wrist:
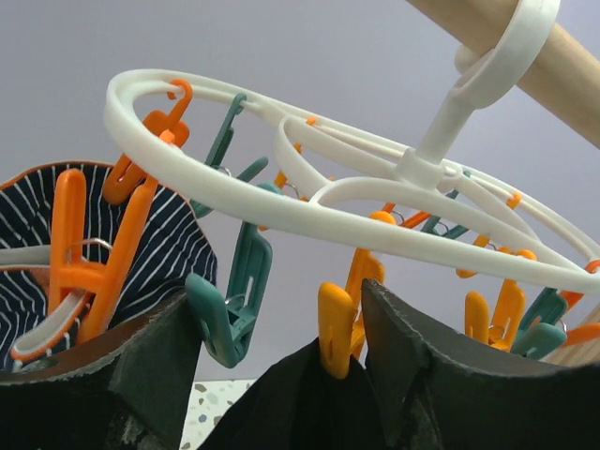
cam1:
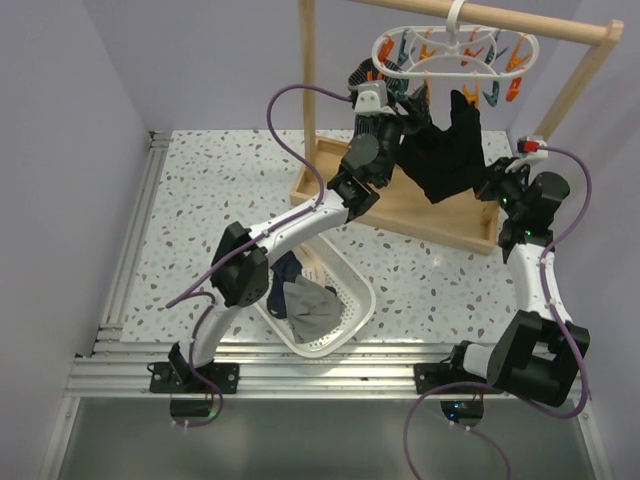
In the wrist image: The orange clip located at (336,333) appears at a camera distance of 6 in.
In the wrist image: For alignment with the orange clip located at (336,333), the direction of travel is right.
